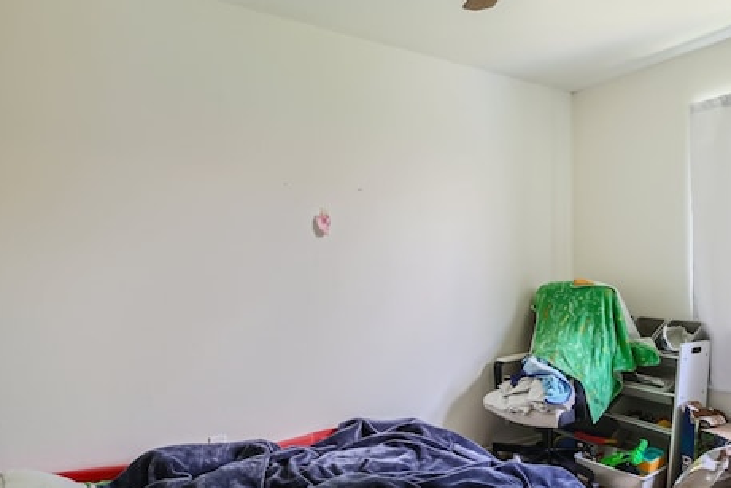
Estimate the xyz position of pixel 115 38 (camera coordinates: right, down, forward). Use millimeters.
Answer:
(-1049, -864, 2422)

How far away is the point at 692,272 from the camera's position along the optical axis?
2931 millimetres

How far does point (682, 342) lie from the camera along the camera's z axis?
2784 mm

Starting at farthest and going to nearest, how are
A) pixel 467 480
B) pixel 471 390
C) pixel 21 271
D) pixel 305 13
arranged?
pixel 471 390, pixel 305 13, pixel 21 271, pixel 467 480

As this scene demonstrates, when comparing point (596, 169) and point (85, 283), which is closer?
point (85, 283)

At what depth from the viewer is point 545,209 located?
11.9 feet

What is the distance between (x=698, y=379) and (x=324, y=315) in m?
2.11

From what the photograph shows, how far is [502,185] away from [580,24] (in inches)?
42.7

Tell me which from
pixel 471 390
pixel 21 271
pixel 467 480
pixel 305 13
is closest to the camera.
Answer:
pixel 467 480

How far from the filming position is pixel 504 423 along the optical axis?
337cm

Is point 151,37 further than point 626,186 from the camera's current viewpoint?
No

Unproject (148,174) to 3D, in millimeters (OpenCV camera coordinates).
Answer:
(-941, -301, 2452)

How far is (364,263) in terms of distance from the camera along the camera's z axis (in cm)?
293

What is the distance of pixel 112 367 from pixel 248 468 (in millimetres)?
781

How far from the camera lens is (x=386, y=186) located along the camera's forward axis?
302 centimetres

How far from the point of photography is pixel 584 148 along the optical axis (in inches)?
145

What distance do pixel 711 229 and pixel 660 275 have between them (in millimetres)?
446

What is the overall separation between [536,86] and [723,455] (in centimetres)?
254

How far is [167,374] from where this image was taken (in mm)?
2451

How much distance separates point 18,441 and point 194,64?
5.73 ft

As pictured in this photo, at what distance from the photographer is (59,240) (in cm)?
230

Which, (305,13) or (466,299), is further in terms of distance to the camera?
(466,299)

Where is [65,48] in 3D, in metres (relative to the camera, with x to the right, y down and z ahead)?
(-1.21, -0.79, 2.34)
